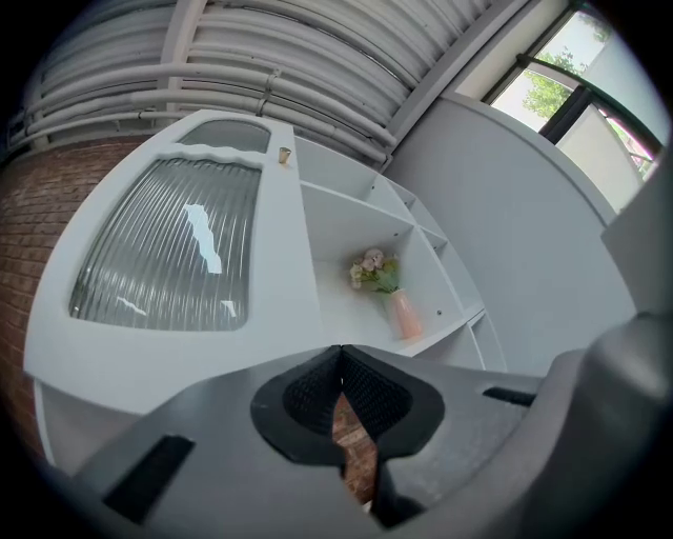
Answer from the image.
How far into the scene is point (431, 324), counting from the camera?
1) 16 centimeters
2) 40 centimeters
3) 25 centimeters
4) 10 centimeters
2

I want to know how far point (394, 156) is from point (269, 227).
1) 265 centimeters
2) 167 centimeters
2

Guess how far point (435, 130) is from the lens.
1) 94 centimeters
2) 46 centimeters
1

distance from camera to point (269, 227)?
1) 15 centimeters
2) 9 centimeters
1

